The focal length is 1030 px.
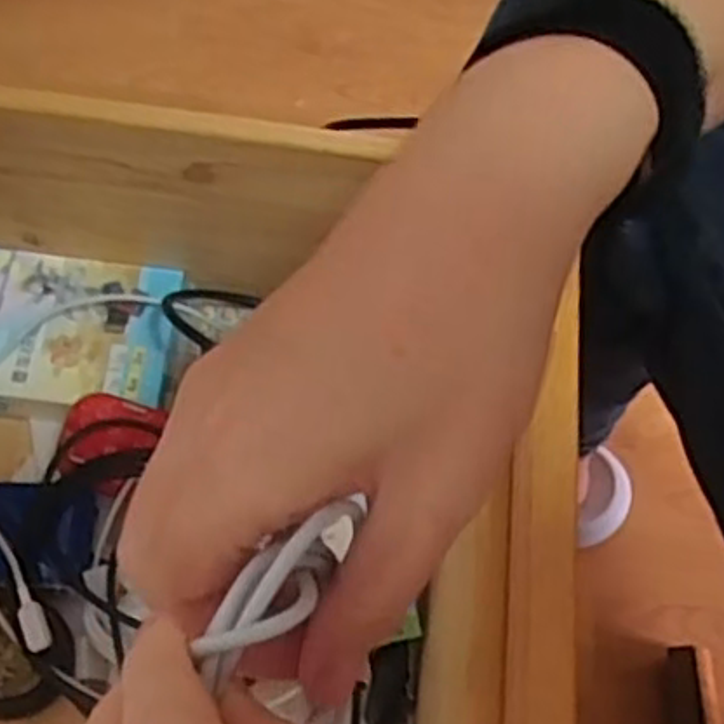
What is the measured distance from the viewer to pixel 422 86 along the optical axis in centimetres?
102.6

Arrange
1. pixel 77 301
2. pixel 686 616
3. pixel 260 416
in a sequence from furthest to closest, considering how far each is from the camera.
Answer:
pixel 686 616, pixel 77 301, pixel 260 416

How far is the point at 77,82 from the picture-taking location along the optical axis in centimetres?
103.4

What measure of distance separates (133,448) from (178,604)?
0.812ft

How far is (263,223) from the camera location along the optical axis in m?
0.504

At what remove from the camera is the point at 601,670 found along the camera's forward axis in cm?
78.2

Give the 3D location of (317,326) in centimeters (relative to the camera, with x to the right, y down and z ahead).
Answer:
(-1.0, -0.7, 22.0)

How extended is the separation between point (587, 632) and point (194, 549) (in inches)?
24.51

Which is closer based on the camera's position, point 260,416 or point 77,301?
point 260,416

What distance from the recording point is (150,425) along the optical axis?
0.480m

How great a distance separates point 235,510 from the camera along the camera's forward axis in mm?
223

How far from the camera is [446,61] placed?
1.054m

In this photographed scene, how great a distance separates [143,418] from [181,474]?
0.857 feet

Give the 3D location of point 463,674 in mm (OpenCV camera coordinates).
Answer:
(35, 109, 358)

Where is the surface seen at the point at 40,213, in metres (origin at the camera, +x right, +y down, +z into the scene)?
(-0.162, -0.074, 0.513)

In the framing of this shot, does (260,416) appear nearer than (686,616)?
Yes

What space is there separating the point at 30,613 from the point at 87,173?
8.00 inches

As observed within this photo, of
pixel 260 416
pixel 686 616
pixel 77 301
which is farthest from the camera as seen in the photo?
pixel 686 616

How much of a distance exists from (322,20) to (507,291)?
0.906 metres

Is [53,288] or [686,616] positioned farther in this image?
[686,616]

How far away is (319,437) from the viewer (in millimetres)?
214

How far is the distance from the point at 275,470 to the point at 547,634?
6.02 inches

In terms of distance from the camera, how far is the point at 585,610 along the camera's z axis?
2.632 ft
